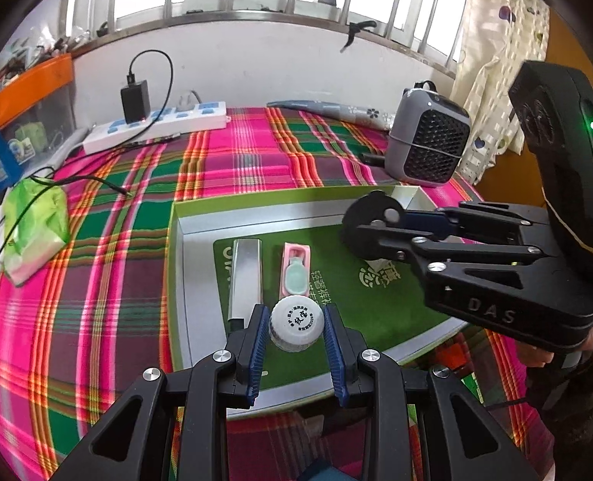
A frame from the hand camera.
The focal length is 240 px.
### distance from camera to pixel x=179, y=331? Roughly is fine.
11 centimeters

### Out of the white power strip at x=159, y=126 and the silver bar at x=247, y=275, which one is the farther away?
The white power strip

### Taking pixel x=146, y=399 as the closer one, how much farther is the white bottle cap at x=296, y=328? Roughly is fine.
6 centimeters

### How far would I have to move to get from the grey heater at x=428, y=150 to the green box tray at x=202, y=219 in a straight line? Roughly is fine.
27 centimeters

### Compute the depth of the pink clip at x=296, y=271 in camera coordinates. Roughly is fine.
15 centimeters

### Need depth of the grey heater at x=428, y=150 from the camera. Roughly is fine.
25 centimeters

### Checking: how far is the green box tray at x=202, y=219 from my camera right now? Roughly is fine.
18 centimeters

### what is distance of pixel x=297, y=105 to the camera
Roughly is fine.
41 centimeters

